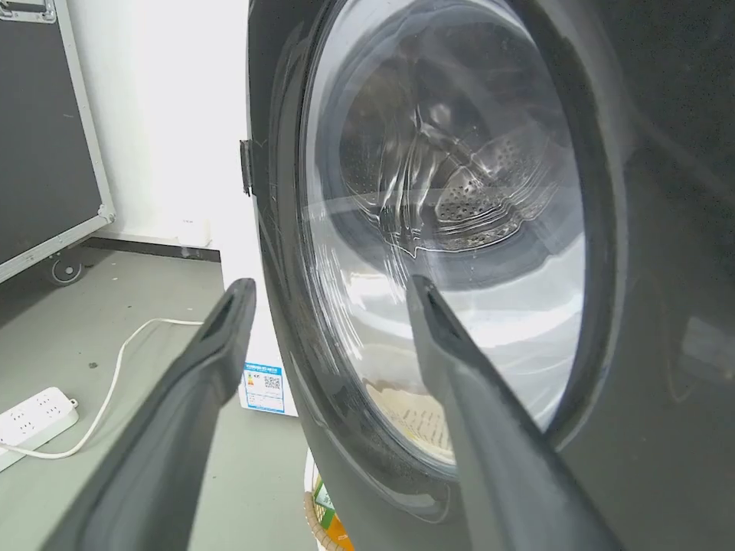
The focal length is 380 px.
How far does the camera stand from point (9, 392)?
68.5cm

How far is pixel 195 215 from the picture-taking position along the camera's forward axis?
1.092 m

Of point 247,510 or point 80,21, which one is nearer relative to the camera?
point 247,510

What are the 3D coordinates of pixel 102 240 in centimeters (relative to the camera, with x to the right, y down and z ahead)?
(-91.2, -11.8, 119.7)

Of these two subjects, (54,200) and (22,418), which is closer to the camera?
(22,418)

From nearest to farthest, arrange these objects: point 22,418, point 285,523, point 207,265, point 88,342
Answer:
point 285,523 < point 22,418 < point 88,342 < point 207,265

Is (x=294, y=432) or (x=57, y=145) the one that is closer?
(x=294, y=432)

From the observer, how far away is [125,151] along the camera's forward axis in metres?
1.022

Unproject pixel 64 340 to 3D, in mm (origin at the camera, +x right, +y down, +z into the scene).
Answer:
(-727, 157, 830)

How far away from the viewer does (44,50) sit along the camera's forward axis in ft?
2.532

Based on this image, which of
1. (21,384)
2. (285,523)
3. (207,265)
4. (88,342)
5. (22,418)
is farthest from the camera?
(207,265)

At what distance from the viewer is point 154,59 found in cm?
88.8

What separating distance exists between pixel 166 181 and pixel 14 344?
0.565 meters

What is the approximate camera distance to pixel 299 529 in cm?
52.9

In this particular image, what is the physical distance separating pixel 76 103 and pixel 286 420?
960 millimetres

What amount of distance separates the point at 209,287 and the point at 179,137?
1.413ft

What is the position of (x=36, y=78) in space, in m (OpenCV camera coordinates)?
(-0.766, -0.458, 0.766)

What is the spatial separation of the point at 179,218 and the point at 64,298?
0.382m

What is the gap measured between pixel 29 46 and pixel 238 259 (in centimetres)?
79.4

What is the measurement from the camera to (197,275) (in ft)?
3.603

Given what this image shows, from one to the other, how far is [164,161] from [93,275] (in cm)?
42.3

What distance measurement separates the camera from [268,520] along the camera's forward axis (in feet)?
1.756

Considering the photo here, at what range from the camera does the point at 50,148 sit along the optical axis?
83.6 centimetres
